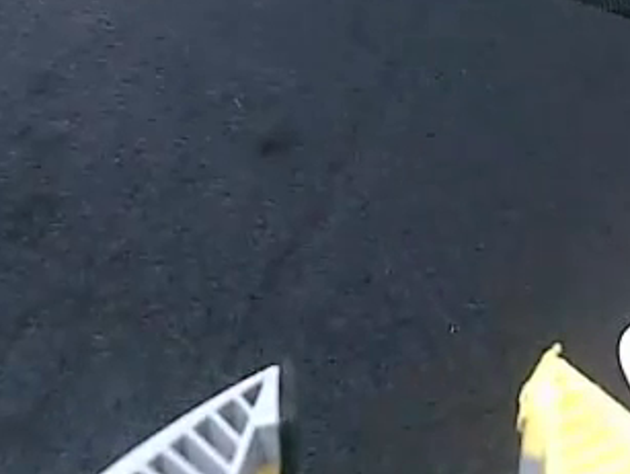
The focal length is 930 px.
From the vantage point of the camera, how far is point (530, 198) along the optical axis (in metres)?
0.315

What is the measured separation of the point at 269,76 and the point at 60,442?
0.535 feet

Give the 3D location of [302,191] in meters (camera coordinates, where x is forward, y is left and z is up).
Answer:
(0.299, 0.004, 0.015)

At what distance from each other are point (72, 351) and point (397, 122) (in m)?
0.147

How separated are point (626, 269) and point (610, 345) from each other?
36 millimetres

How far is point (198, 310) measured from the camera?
25.9 cm

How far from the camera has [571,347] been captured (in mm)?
271

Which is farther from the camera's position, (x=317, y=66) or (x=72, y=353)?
(x=317, y=66)

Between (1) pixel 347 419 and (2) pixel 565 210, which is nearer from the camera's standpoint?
(1) pixel 347 419

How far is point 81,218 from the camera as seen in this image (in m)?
0.276

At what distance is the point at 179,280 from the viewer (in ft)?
0.870

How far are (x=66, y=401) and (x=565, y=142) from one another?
7.96 inches

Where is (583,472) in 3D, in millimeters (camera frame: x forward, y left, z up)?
(111, -32, -28)

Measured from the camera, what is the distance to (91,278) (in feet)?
0.855

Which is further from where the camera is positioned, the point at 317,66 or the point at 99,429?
the point at 317,66

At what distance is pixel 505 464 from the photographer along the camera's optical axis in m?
0.240

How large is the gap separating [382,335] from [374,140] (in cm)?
8.6

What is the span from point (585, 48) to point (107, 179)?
21.4 cm

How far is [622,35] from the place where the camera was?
1.320 ft

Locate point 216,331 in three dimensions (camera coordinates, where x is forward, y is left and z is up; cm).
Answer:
(25.5, 2.7, -2.6)

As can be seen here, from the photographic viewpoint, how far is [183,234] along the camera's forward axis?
27.8 cm
